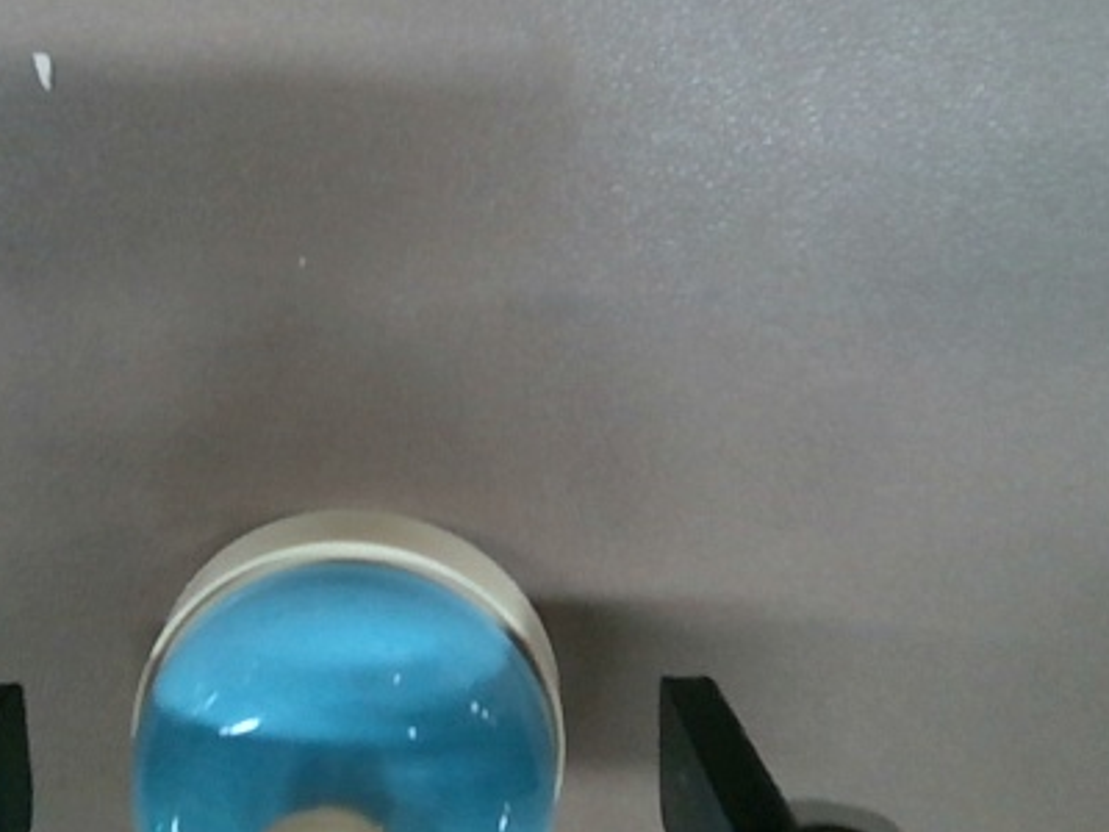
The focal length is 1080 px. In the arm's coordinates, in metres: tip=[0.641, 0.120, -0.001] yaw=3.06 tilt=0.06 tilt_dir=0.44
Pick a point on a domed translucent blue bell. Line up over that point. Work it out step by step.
Domed translucent blue bell: pixel (347, 761)
Where the gripper would land: (343, 700)
Offset right in the image ≈ 0.004 m
Offset up in the image ≈ 0.009 m, after correcting for the viewing angle (in raw pixels, the point is below the landing spot)
Image right, in the arm's axes = (cos(yaw), sin(yaw)) = (cos(3.06), sin(3.06)) = (-0.997, 0.082)
Image up, in the arm's axes = (-sin(yaw), cos(yaw)) = (-0.082, -0.997)
Move = offset right × image right + offset up × image up = 0.004 × (-0.997, 0.082) + 0.009 × (-0.082, -0.997) = (-0.005, -0.009) m
Target = tip + move = (0.641, 0.120) + (-0.005, -0.009) = (0.636, 0.111) m
Distance to move = √((-0.005)² + (-0.009)²) = 0.010 m
Lined up already (within 0.02 m)? 0.010 < 0.02, so yes
